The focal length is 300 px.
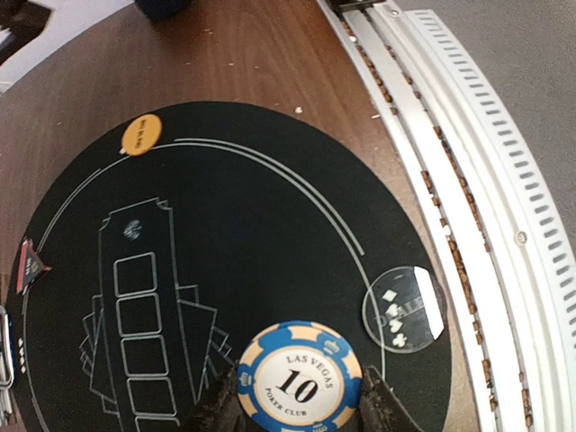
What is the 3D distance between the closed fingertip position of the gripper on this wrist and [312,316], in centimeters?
11.6

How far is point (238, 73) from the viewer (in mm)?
286

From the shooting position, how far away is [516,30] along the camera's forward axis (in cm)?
25.5

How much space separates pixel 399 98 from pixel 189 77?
0.22 meters

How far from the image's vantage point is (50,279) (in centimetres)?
25.2

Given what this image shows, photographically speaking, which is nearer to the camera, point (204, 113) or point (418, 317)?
point (418, 317)

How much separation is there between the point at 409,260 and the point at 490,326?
8.3cm

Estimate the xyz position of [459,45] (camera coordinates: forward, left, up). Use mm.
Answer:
(258, -178, 195)

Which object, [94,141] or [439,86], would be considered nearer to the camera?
[439,86]

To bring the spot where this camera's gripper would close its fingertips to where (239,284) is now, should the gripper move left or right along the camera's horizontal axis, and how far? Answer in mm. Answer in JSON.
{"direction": "left", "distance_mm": 43}

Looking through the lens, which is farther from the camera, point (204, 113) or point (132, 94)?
point (132, 94)

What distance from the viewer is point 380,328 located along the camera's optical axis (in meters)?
0.20

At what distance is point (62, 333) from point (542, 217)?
46.4 cm

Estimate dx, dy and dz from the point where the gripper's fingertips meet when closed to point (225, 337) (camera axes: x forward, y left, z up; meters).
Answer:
(0.120, 0.054, -0.031)

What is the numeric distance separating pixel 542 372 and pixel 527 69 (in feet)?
1.00

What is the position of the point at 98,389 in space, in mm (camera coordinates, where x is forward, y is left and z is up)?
(213, 184, -153)

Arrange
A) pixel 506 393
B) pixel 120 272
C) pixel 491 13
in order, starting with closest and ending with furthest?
pixel 506 393, pixel 120 272, pixel 491 13

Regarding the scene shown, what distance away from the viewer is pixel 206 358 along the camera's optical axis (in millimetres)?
210

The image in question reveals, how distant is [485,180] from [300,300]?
0.18 m

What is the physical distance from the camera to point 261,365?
8.5cm

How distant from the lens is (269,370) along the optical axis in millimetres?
85

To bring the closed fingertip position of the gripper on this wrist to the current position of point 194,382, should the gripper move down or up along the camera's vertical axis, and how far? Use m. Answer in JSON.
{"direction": "down", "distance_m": 0.070}

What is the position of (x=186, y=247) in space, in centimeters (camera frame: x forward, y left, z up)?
(23.7, 8.9, -1.8)

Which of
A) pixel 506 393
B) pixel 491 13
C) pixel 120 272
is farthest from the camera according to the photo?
pixel 491 13

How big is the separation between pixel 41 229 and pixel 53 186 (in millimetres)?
55

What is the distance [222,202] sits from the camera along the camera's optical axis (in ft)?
0.80

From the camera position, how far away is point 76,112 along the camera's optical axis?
320mm
